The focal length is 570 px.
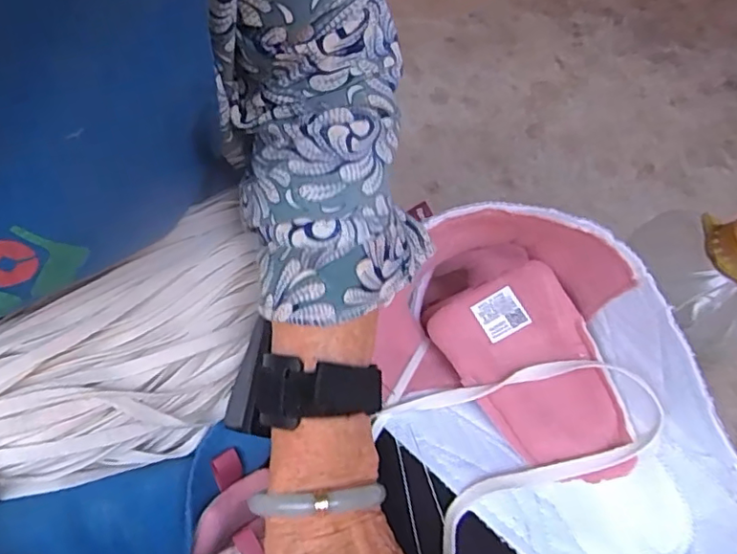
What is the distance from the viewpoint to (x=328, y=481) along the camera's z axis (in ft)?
0.863

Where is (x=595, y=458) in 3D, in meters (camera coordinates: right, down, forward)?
(0.118, 0.098, 0.321)

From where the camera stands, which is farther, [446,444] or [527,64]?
[527,64]

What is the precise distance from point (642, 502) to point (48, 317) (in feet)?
1.074

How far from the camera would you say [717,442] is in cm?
29.4

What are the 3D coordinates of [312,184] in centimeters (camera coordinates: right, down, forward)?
(-2.8, -4.2, 26.7)

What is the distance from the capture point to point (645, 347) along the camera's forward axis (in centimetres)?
32.0

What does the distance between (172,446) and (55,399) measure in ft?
0.286

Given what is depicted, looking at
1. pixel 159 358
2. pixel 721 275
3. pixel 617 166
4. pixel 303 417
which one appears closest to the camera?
pixel 303 417

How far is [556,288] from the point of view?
1.143 ft

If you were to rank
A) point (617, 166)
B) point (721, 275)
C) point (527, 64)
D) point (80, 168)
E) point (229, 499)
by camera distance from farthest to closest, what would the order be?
point (527, 64)
point (617, 166)
point (721, 275)
point (229, 499)
point (80, 168)

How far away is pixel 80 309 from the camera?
29.0 centimetres

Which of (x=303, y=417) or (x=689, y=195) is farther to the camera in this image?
(x=689, y=195)

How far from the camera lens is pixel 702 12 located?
1.289m

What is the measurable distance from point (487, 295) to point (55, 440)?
0.853 ft

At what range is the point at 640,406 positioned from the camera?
323 millimetres

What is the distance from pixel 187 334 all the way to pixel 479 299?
17.7cm

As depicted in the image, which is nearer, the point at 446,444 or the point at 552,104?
the point at 446,444

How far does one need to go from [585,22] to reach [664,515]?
1101mm

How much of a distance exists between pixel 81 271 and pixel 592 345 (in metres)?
0.278

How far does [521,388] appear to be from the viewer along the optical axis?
344 millimetres

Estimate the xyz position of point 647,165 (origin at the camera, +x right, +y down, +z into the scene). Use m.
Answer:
(0.455, -0.182, 1.041)

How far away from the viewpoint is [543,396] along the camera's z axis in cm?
34.0
